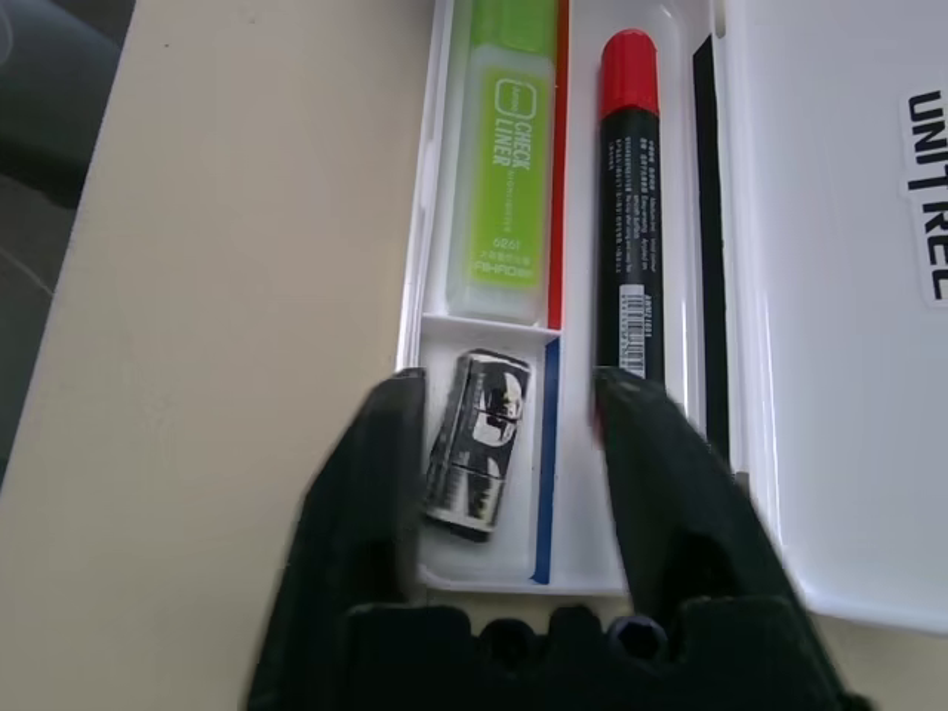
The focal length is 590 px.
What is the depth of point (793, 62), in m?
0.169
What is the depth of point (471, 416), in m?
0.140
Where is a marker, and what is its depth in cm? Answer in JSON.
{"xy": [630, 332], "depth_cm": 15.0}
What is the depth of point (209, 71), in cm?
15.3
